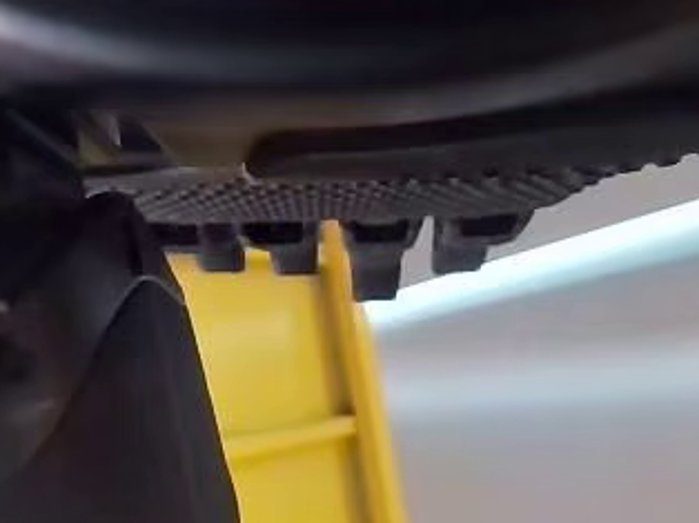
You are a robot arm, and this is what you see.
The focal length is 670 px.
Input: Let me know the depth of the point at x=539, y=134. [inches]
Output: Approximately 2.6 in.
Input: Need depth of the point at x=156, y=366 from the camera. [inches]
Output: Approximately 2.8 in.
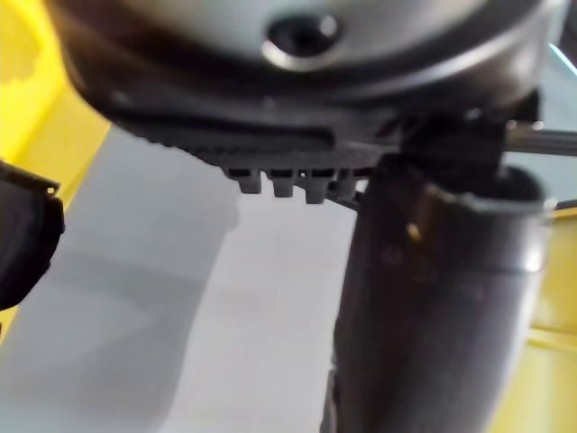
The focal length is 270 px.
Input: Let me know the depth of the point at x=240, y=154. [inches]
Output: Approximately 2.6 in.
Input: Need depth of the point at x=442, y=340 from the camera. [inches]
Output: Approximately 2.0 in.
